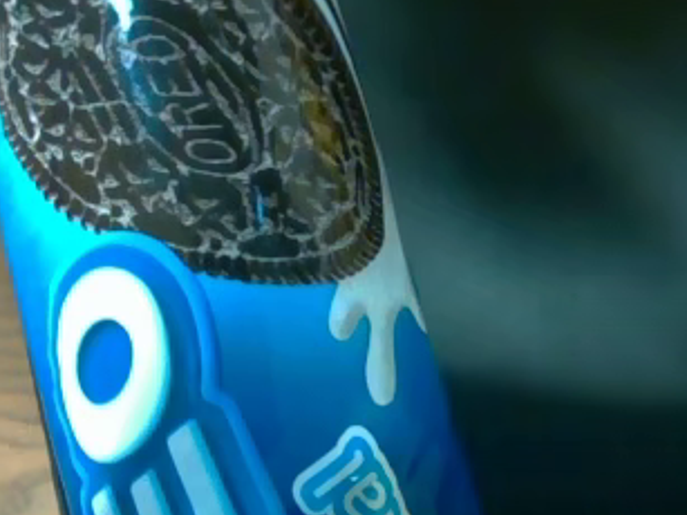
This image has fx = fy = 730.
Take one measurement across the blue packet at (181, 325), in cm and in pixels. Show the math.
Actual size ~ 3.9 cm
Edges: (31, 359), (409, 275)
Size in pixels = sqrt((409 - 31)**2 + (359 - 275)**2) = 387 px
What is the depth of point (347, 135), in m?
0.074
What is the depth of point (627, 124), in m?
0.185
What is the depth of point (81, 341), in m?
0.068
